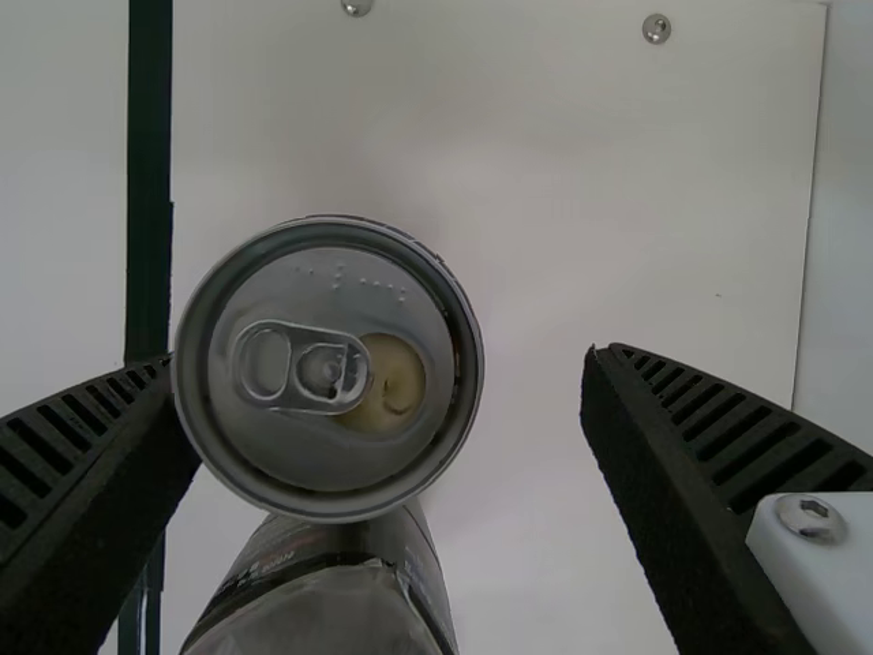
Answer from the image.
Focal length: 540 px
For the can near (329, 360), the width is 5.4 cm.
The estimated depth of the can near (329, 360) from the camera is 9.4 cm.
